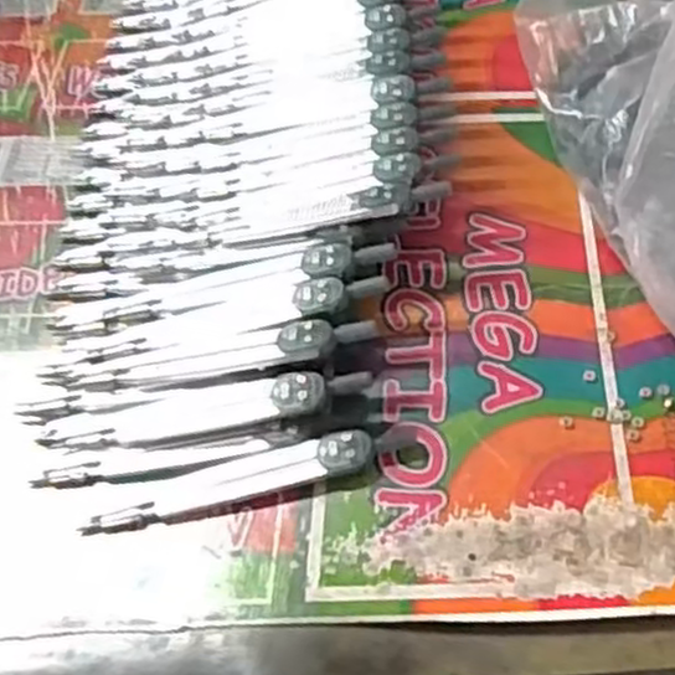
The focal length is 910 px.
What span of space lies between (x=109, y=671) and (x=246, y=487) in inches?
2.62

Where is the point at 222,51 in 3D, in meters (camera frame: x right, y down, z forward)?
(-0.051, -0.130, 0.414)

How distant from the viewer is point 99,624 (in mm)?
301

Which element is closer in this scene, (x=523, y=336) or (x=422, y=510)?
(x=422, y=510)

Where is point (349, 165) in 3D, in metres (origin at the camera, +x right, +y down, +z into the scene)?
(0.005, -0.068, 0.355)

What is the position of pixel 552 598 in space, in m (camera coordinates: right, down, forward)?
(0.068, 0.082, 0.287)

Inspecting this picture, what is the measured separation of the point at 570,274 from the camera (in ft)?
1.163

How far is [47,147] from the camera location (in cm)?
42.3

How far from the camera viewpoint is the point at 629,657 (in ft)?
0.917

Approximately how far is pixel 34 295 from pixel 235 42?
0.463 feet

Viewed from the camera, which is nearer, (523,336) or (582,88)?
(523,336)

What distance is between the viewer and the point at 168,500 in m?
0.321

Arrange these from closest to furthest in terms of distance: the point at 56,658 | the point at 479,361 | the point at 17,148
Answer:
the point at 56,658 < the point at 479,361 < the point at 17,148

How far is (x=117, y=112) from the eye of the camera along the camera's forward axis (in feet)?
1.379

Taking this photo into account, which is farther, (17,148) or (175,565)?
(17,148)

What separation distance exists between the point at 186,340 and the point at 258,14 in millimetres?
171

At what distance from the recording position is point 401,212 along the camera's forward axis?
33.7 centimetres

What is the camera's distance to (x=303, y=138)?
37.1 centimetres

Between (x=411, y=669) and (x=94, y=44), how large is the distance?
1.081 ft

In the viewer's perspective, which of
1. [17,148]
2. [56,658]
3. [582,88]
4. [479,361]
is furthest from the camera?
[17,148]

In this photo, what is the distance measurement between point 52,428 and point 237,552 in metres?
0.081

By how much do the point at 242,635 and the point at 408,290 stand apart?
0.458 feet

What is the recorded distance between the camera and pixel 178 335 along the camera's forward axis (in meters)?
0.342
